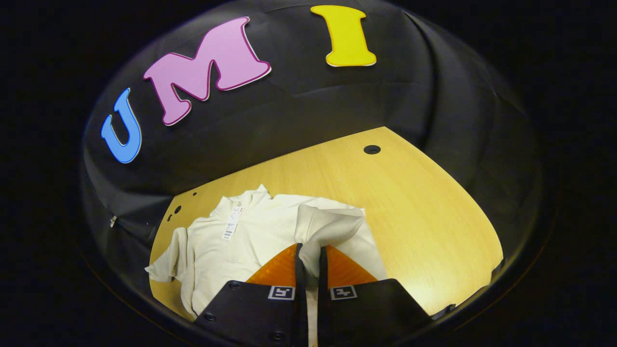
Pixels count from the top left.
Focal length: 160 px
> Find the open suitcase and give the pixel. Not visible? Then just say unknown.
unknown
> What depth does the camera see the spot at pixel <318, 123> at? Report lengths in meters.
approx. 0.490 m
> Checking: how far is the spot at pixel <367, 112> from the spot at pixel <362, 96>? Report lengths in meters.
approx. 0.078 m
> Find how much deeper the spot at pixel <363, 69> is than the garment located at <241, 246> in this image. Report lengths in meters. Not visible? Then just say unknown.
approx. 0.061 m
